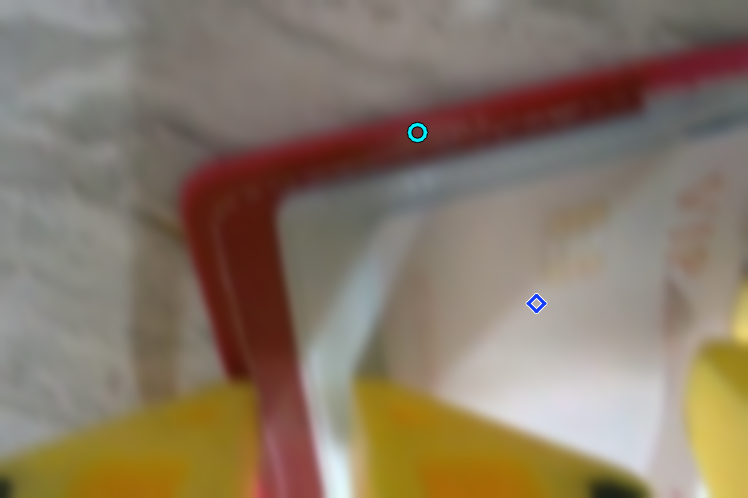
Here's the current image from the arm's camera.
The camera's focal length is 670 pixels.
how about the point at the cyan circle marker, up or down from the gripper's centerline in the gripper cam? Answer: Up
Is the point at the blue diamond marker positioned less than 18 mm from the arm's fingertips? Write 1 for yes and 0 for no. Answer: 0
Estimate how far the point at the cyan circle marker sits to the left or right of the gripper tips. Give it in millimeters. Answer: 14 mm right
